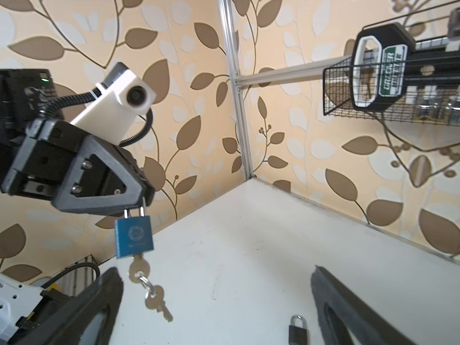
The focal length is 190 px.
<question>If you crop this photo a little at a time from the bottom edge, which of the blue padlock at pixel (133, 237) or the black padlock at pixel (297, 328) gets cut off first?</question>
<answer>the black padlock</answer>
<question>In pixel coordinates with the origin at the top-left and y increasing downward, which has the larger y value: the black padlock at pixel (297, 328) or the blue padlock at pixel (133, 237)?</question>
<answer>the black padlock</answer>
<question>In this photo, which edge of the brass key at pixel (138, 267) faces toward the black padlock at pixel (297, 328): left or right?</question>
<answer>right</answer>
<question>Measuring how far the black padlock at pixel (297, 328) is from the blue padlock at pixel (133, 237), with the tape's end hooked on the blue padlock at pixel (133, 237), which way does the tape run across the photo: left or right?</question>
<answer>right</answer>
